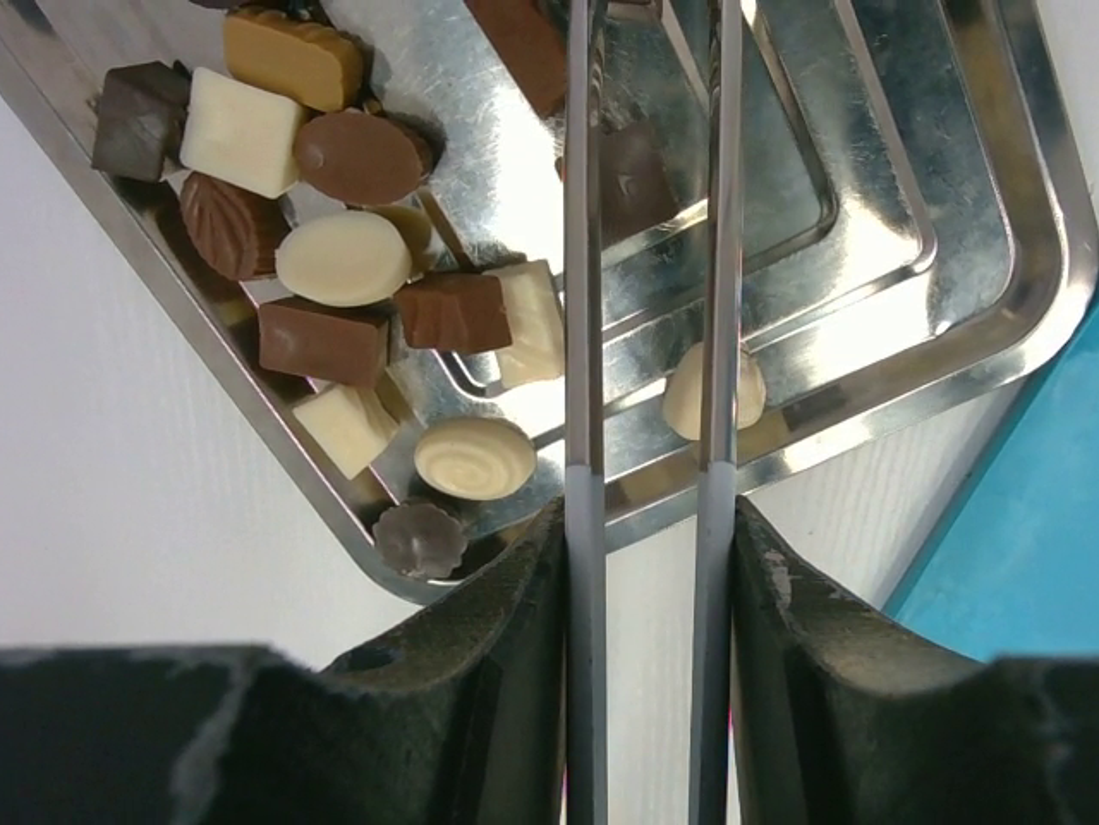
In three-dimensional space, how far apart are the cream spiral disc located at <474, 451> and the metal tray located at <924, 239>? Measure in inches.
From the cream spiral disc located at <474, 451> to the metal tray located at <924, 239> it is 6.1 inches.
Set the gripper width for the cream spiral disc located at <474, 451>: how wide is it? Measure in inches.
To fit around the cream spiral disc located at <474, 451>, the fingers should spread 1.0 inches.
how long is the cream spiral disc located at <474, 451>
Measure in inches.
The real-world length of the cream spiral disc located at <474, 451> comes to approximately 1.5 inches.
